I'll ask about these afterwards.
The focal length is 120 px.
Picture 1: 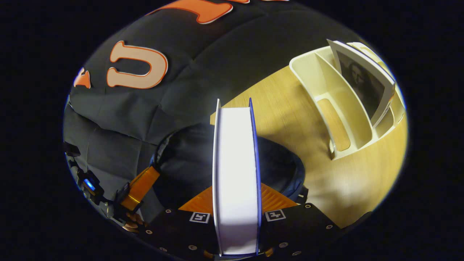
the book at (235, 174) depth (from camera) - 9.8 centimeters
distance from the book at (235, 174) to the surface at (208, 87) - 47.3 centimeters
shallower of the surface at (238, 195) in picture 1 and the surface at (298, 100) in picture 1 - the surface at (238, 195) in picture 1
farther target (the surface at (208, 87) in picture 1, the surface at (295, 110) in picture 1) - the surface at (208, 87) in picture 1
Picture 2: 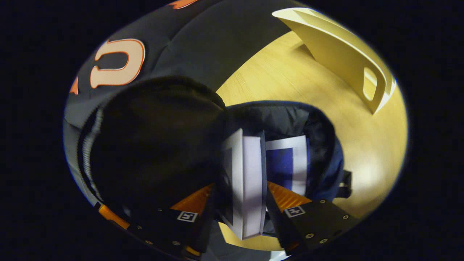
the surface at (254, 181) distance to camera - 10.4 centimeters
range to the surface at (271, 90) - 26.8 centimeters
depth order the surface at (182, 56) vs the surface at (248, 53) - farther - the surface at (248, 53)
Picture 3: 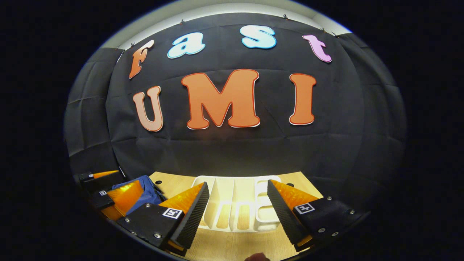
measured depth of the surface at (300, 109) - 47.7 centimeters
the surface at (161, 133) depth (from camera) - 58.3 centimeters
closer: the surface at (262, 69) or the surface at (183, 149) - the surface at (262, 69)
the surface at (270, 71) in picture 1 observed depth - 45.1 centimeters
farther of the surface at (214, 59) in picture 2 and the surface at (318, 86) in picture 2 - the surface at (214, 59) in picture 2
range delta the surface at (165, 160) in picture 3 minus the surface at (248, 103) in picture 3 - 16.2 centimeters
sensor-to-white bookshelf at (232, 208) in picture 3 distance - 42.8 centimeters
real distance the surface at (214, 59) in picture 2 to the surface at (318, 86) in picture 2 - 34.8 centimeters
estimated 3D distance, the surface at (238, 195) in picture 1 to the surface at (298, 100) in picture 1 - 40.5 centimeters
